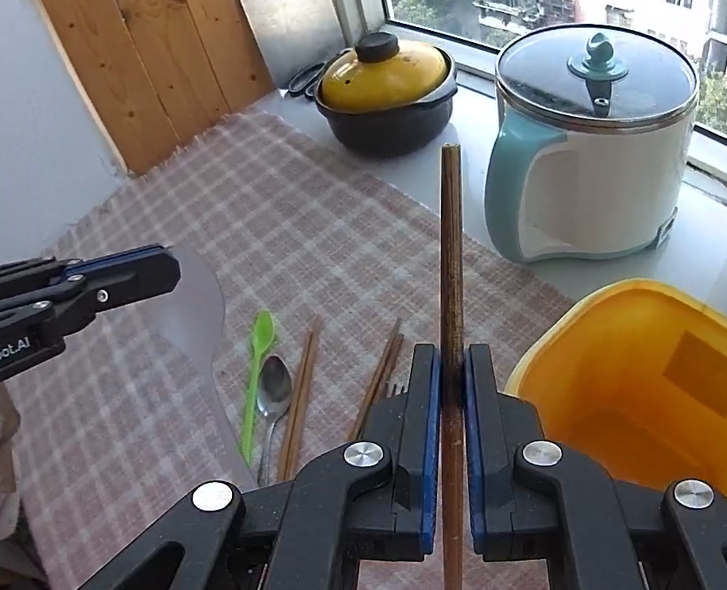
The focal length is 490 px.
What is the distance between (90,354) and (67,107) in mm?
339

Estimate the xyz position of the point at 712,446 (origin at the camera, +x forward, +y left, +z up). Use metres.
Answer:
(0.239, -0.210, -0.104)

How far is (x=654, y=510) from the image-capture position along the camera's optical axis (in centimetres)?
6.5

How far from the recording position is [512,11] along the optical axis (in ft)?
1.736

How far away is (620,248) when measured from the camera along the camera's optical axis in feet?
1.205

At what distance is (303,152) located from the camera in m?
0.591

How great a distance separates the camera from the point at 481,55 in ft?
1.984

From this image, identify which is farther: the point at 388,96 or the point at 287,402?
the point at 388,96

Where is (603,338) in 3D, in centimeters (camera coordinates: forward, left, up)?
(23.9, -12.7, -2.6)

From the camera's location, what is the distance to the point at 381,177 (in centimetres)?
52.6

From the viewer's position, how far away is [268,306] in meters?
0.457

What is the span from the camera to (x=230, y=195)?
57.8 centimetres

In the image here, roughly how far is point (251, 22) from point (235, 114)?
0.141 meters

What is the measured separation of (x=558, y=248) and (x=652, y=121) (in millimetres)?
138

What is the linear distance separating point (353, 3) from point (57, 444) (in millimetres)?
745

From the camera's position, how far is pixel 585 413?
1.002 feet

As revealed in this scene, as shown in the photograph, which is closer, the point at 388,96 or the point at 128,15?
the point at 388,96

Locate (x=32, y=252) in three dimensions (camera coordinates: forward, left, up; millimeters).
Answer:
(632, 521, 44)

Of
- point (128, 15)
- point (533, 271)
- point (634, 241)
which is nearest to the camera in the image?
point (634, 241)

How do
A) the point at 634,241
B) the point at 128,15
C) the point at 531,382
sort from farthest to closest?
the point at 128,15, the point at 634,241, the point at 531,382

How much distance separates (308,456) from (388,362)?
9.8cm

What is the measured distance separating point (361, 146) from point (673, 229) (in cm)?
34.8
